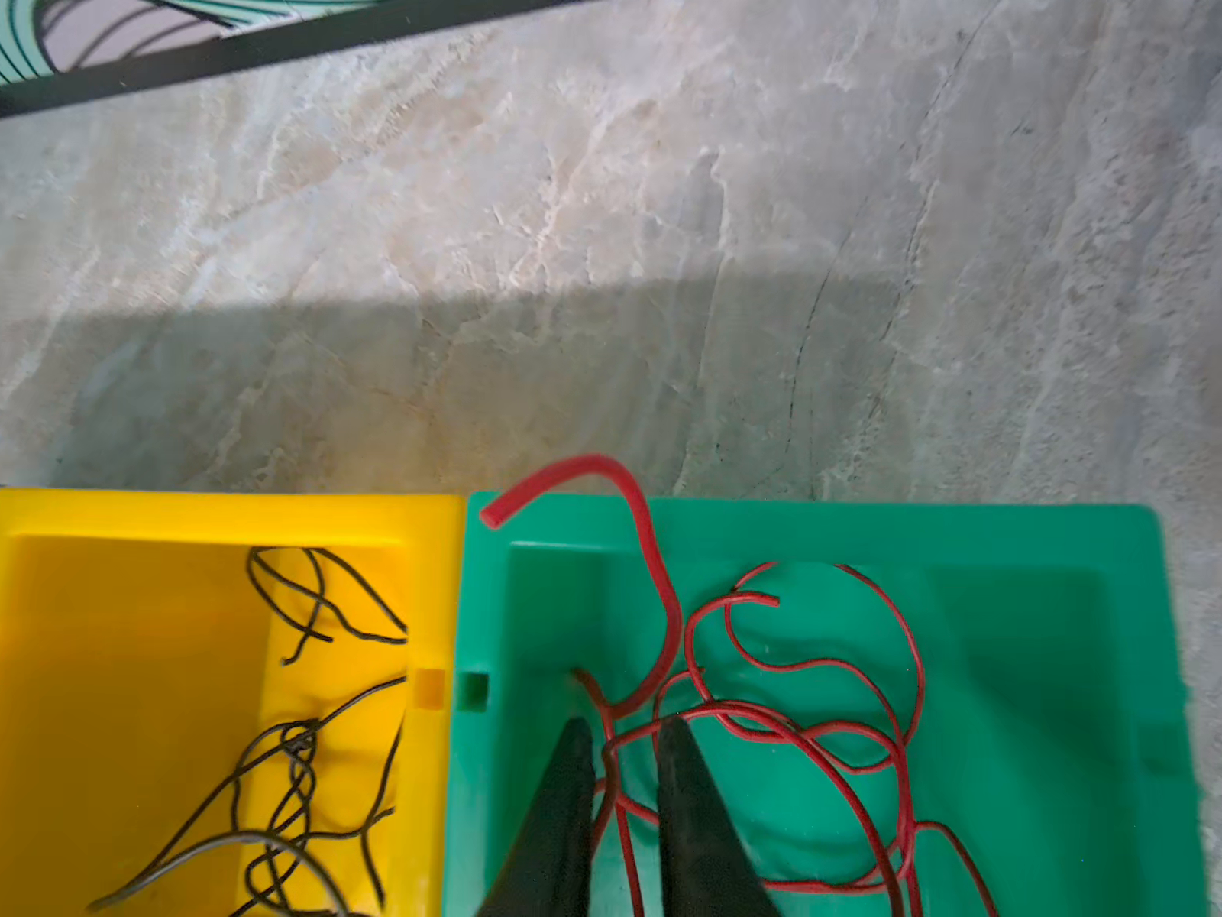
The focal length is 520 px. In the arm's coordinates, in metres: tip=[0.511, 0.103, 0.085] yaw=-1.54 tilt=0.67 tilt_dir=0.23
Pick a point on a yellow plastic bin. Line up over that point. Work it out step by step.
Yellow plastic bin: at (120, 679)
Going straight down, the gripper lands at: (652, 667)
Error right in the image ≈ -0.147 m
Error up in the image ≈ 0.002 m
Image right, in the arm's axes = (cos(yaw), sin(yaw)) = (cos(-1.54), sin(-1.54)) = (0.031, -1.000)
Image up, in the arm's axes = (-sin(yaw), cos(yaw)) = (1.000, 0.031)
Move = error right × image right + error up × image up = -0.147 × (0.031, -1.000) + 0.002 × (1.000, 0.031) = (-0.003, 0.147) m
Target = tip + move = (0.511, 0.103) + (-0.003, 0.147) = (0.508, 0.250) m
Distance to move = √((-0.003)² + 0.147²) = 0.147 m
Lined up before moving (within 0.02 m)? 0.147 ≥ 0.02, so no
